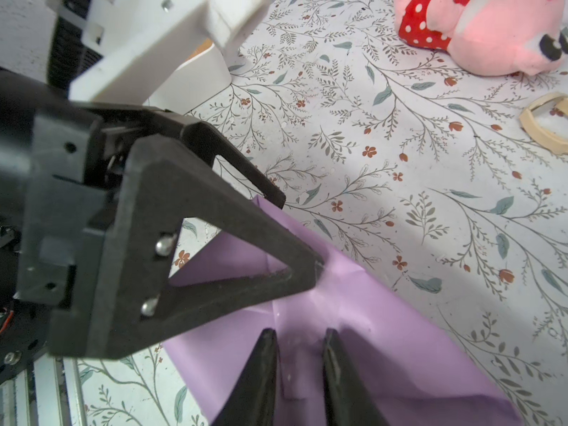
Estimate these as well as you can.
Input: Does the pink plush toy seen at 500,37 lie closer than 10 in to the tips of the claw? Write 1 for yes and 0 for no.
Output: 0
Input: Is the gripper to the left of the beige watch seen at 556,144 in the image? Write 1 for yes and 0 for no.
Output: 1
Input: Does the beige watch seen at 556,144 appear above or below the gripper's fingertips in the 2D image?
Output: In the 2D image, the beige watch seen at 556,144 is above the gripper's fingertips.
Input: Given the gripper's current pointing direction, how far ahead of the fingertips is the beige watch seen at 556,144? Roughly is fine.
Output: Around 7 in forward.
